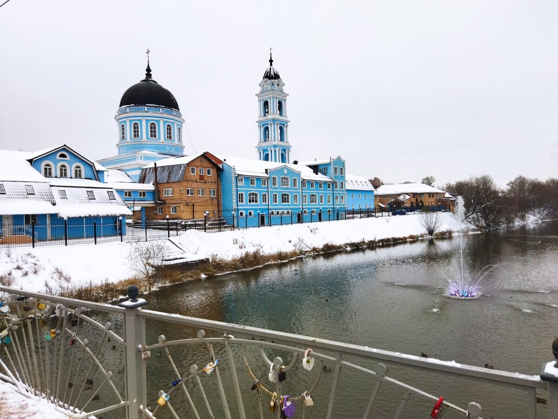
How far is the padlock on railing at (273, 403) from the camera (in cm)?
280.8
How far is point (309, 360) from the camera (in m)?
2.475
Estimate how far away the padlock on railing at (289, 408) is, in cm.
260.2
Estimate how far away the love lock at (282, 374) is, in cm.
266.6
